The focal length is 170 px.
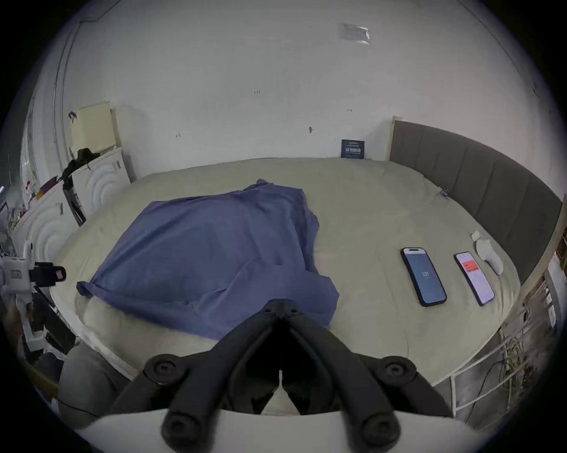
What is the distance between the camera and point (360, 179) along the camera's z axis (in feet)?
2.166

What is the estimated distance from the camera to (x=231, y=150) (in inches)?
42.77

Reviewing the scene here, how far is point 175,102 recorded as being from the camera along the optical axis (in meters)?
0.833

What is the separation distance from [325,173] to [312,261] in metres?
0.545

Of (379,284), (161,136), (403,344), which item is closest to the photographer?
(403,344)

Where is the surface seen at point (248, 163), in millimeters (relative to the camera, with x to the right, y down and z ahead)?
(-210, -380, 952)

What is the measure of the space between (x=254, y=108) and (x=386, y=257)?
1.120 metres

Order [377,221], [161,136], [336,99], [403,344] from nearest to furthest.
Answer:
[403,344] → [377,221] → [336,99] → [161,136]

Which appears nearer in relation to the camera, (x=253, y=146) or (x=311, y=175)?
(x=311, y=175)

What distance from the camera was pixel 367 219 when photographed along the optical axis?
1.382 feet

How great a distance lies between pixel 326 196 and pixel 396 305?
396 millimetres

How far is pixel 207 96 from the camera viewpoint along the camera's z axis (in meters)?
0.841

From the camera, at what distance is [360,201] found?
0.500 meters

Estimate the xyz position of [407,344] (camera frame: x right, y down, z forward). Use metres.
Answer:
(0.191, 0.181, 0.168)

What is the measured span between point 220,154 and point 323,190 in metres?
0.896

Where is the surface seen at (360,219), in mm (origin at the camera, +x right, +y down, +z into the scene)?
(206, -19, 421)

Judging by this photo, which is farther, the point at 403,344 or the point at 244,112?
the point at 244,112

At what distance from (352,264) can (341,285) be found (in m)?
0.056

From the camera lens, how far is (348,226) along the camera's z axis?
402 millimetres

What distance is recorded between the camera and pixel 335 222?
1.371 ft

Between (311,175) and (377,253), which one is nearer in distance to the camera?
(377,253)

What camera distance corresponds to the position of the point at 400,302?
0.747ft

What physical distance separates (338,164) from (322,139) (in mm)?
299
